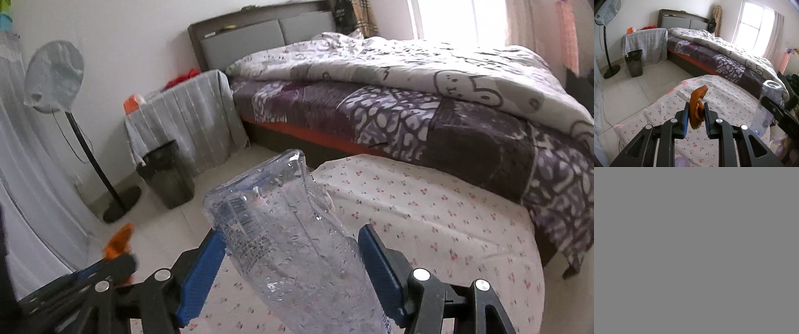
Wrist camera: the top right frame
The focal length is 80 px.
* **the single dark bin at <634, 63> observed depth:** 722 millimeters
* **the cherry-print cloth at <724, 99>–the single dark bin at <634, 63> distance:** 945 millimeters
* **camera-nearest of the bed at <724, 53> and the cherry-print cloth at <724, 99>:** the cherry-print cloth
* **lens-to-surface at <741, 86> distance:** 579 millimeters
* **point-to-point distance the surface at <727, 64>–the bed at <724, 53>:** 203 millimeters
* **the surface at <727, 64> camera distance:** 641 millimeters
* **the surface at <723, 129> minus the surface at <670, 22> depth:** -1155 millimeters
